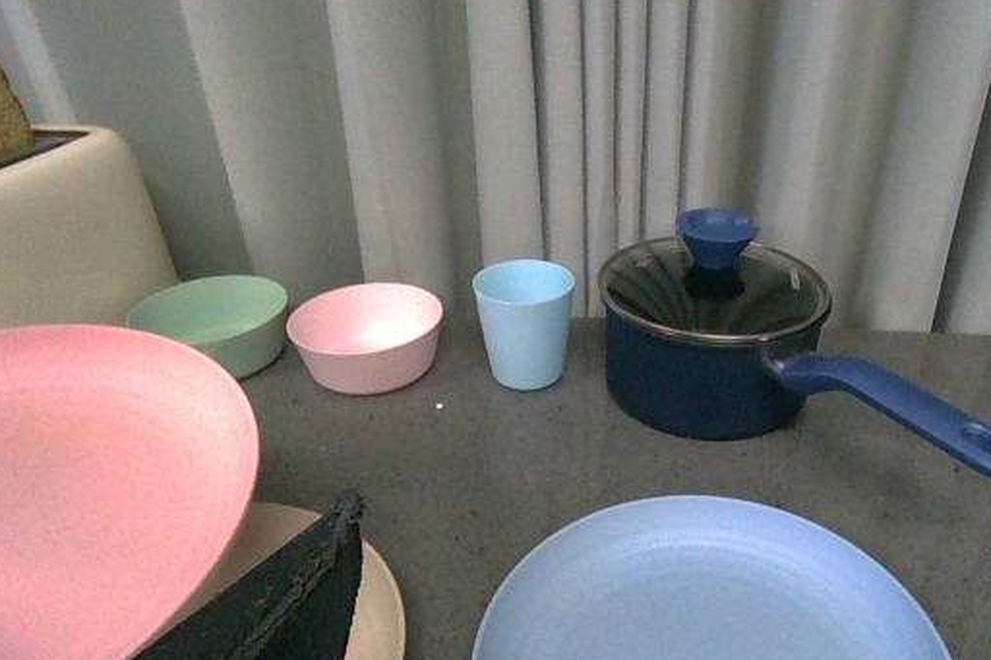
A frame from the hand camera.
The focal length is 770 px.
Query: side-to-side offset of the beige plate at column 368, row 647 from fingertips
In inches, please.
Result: Left by 4.9 in
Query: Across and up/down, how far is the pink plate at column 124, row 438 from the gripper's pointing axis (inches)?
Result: Left by 9.5 in; down by 5.9 in
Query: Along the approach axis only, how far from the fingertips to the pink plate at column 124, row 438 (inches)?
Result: Approximately 8.8 in
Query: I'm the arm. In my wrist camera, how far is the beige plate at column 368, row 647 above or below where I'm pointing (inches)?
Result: Down by 9.4 in
